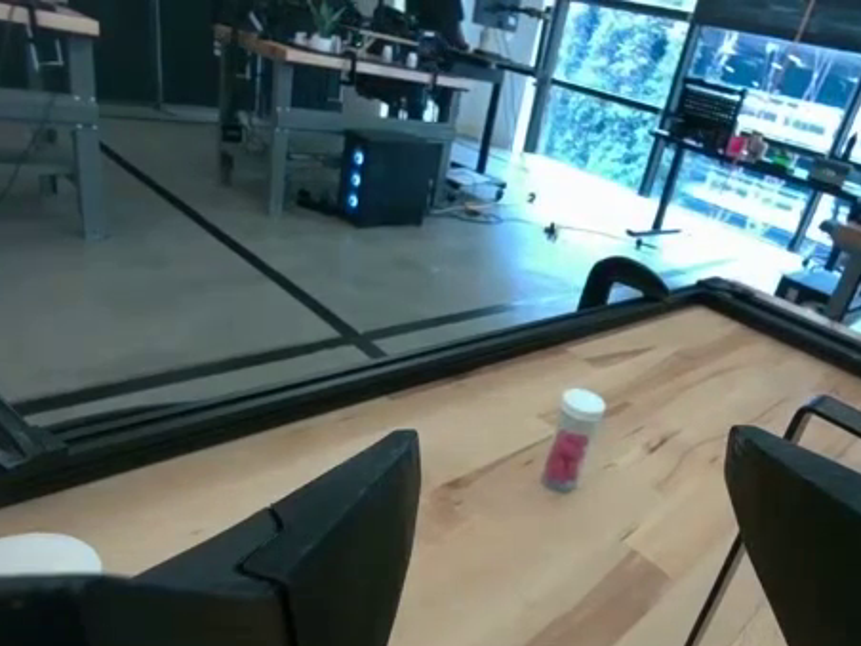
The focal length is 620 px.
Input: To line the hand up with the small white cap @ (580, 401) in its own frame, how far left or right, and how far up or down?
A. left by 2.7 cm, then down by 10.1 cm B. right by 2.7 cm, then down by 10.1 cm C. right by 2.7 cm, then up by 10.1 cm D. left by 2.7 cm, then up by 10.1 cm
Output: B
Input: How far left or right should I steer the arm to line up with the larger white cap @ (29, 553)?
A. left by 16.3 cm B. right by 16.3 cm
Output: A
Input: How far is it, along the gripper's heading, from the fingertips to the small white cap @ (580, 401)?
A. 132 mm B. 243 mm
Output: B
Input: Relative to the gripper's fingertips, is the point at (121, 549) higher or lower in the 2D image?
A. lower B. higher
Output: A
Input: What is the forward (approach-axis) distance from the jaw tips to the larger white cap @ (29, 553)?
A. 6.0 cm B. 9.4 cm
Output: A
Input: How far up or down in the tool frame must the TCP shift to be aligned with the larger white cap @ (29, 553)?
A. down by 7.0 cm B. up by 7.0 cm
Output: A
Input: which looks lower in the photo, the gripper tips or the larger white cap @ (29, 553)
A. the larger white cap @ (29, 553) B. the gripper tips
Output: A
